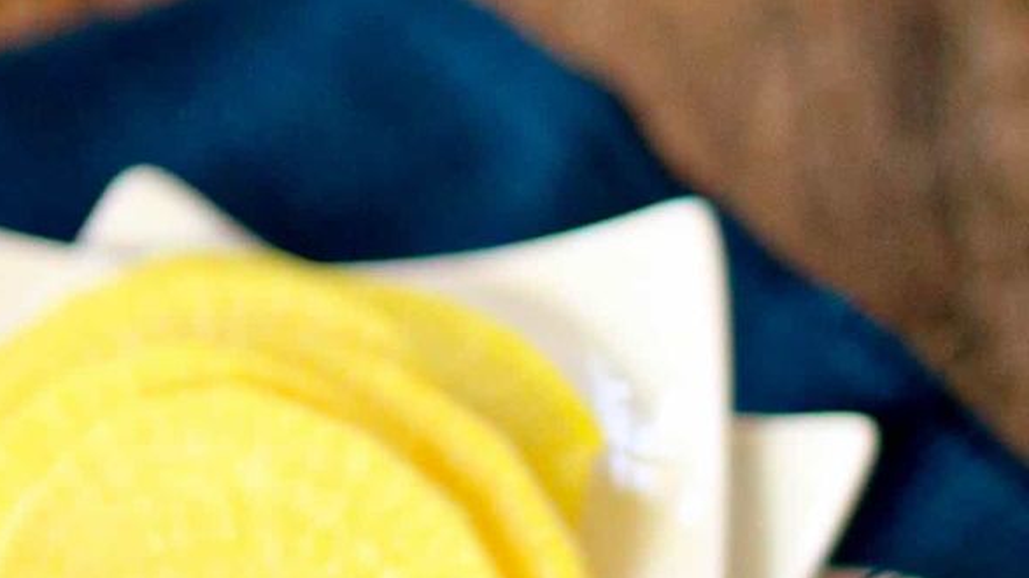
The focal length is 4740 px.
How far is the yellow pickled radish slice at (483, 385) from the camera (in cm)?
56.1
